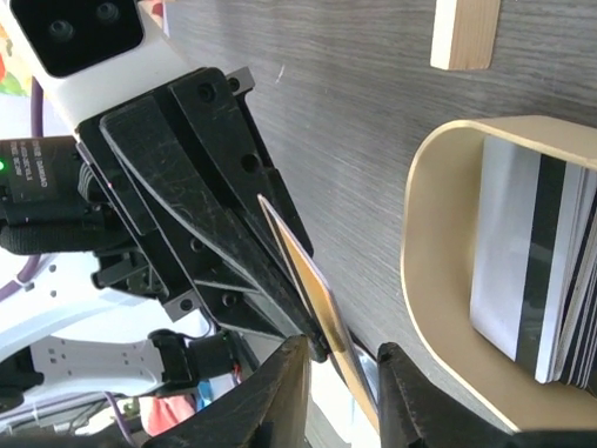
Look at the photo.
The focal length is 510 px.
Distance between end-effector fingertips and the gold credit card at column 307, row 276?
35 millimeters
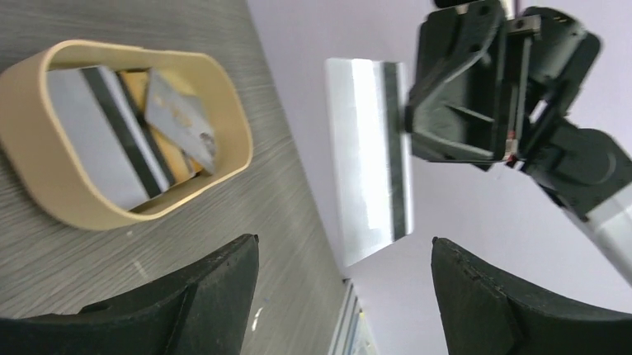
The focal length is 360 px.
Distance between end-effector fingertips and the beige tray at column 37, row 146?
151 millimeters
